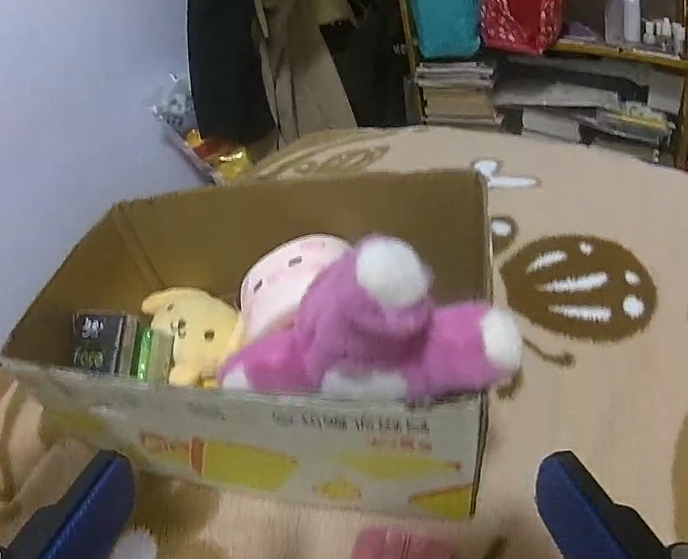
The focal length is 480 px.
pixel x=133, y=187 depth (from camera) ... 121 cm
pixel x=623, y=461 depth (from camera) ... 21 cm
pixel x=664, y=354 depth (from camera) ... 26 cm
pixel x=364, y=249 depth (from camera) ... 13 cm
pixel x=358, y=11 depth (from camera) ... 113 cm
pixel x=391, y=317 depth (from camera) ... 12 cm
